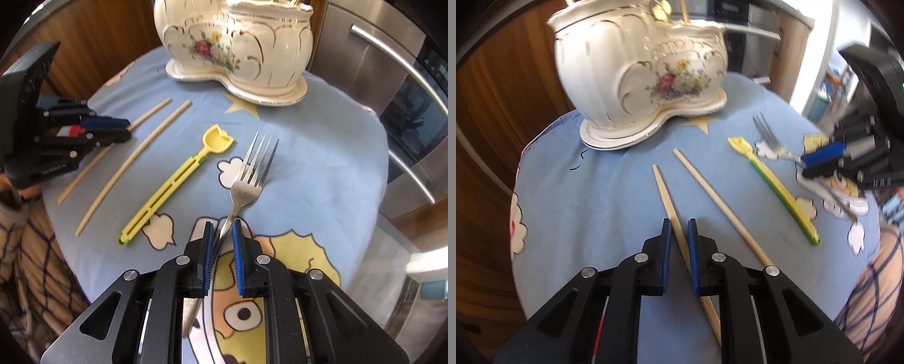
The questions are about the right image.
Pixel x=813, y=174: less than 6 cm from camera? no
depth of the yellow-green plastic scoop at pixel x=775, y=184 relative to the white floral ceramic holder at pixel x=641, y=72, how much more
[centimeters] approx. 3.3 cm
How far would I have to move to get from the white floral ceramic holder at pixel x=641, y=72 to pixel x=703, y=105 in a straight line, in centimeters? approx. 9.0 cm
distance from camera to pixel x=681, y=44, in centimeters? approx. 11.4 cm
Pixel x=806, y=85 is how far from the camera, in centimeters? approx. 73.8 cm
